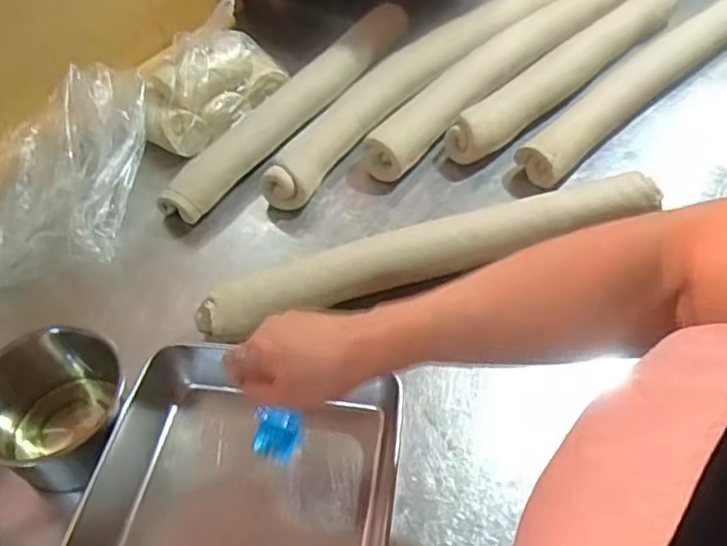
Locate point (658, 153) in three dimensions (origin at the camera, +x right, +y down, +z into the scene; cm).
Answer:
(37.9, -15.4, 83.2)

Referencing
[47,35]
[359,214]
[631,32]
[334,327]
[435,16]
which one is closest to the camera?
[334,327]

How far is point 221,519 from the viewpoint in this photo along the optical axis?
1.771 ft

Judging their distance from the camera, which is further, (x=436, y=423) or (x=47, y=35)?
(x=47, y=35)

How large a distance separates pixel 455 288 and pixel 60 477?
39.0 centimetres

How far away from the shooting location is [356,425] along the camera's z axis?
57.9cm

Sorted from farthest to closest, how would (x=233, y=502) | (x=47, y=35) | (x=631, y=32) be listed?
(x=631, y=32)
(x=47, y=35)
(x=233, y=502)

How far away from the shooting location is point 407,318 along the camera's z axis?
424 millimetres

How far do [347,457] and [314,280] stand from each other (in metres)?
0.18

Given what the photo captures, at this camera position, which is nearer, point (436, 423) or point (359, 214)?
point (436, 423)

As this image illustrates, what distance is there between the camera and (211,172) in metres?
0.80

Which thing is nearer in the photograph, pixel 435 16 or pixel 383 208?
pixel 383 208

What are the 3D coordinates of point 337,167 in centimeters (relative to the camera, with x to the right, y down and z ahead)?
(-3.2, -13.2, 79.7)

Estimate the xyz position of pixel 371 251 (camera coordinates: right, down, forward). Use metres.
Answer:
(0.008, -0.023, 0.667)

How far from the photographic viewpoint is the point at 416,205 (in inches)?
30.70

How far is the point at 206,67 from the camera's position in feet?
2.63

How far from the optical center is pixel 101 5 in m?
0.88

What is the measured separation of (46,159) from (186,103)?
18.0 centimetres

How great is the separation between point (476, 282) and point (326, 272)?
0.902 ft

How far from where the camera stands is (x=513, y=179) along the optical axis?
82.8cm

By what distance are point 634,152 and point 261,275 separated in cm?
51.1

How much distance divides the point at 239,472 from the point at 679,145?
0.70 meters

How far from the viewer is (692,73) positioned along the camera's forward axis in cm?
93.0
